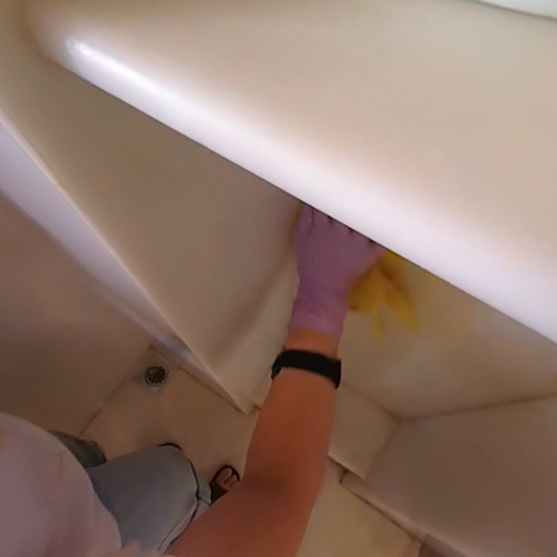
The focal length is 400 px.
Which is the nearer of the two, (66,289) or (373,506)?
(66,289)

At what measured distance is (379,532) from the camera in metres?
1.12

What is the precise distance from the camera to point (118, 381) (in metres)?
1.32

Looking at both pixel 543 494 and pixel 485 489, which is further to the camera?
pixel 485 489

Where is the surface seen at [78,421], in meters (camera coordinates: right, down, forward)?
(-0.644, 0.463, 1.274)

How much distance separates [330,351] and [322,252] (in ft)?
0.35

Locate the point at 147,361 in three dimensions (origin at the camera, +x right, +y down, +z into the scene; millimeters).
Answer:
(-448, 285, 1351)

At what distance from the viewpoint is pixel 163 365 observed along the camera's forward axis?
1353mm

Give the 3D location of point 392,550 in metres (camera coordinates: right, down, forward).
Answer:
(0.316, 0.752, 1.092)

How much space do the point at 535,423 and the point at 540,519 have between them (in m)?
0.11

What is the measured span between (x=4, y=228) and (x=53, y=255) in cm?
9.3

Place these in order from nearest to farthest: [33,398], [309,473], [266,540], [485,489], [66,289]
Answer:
[266,540], [309,473], [485,489], [66,289], [33,398]

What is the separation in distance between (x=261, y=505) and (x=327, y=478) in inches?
37.31

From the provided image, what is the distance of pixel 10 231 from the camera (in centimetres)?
74.3

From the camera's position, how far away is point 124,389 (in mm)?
1321

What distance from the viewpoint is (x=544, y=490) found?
426 millimetres

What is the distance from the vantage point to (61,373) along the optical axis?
130.4 cm

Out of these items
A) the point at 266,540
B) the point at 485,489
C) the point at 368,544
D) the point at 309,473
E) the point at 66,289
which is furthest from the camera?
the point at 368,544

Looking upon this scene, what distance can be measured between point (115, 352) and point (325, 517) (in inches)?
33.14

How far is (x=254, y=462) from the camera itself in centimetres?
38.1

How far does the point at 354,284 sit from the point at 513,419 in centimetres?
28.9

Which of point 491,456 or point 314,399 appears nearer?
point 314,399

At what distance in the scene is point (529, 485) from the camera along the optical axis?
444 mm
